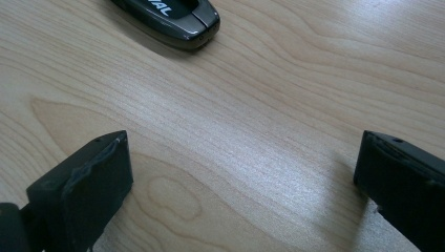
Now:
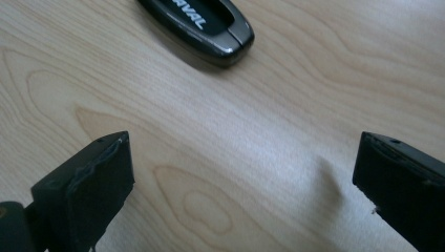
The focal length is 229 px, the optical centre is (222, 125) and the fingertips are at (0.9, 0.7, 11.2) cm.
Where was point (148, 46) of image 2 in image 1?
[112, 36]
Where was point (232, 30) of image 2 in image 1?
[196, 14]
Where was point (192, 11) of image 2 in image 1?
[158, 1]
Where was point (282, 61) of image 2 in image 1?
[250, 45]
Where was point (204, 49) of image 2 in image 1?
[168, 33]
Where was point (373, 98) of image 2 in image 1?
[342, 75]
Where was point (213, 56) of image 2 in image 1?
[178, 39]
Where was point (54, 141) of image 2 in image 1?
[2, 134]
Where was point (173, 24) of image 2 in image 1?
[138, 11]
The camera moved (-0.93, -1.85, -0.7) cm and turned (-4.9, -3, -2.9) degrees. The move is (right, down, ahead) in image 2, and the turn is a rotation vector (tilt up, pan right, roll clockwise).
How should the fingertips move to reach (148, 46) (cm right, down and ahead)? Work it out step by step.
Same point in image 1: (112, 36)
Lens distortion: small
Corrected for the turn = (112, 36) rotated by (4.9, 3, 2.9) degrees = (128, 10)
Disparity in y = 10 - 46 = -36 px
Pixels from centre = 10 - 125 = -115 px
Depth = (focal length · move down - pixels from centre · move ahead) / disparity = (229 · (-1.85) - (-115) · (-0.7)) / (-36) = (-423.65 - 80.5) / (-36) = -504.15 / (-36) = 14.0 cm
Right of the camera = (x - centre x) · depth / focal length = (148 - 222) · 14.0 / 229 = -4.5 cm
Down from the camera = (y - centre y) · depth / focal length = (46 - 125) · 14.0 / 229 = -4.8 cm
Offset = (right, down, depth) - fingertips = (-4.5, -4.8, 14.0) - (0.9, 0.7, 11.2) = (-5.4, -5.5, 2.8) cm
Between the fingers? no
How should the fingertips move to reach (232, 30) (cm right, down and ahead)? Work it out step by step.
Same point in image 1: (196, 14)
Lens distortion: small
Corrected for the turn = (196, 14) rotated by (4.9, 3, 2.9) degrees = (214, -12)
Disparity in y = -12 - 30 = -42 px
Pixels from centre = -12 - 125 = -137 px
Depth = (focal length · move down - pixels from centre · move ahead) / disparity = (229 · (-1.85) - (-137) · (-0.7)) / (-42) = (-423.65 - 95.9) / (-42) = -519.55 / (-42) = 12.4 cm
Right of the camera = (x - centre x) · depth / focal length = (232 - 222) · 12.4 / 229 = 0.5 cm
Down from the camera = (y - centre y) · depth / focal length = (30 - 125) · 12.4 / 229 = -5.1 cm
Offset = (right, down, depth) - fingertips = (0.5, -5.1, 12.4) - (0.9, 0.7, 11.2) = (-0.4, -5.8, 1.2) cm
Between the fingers? no
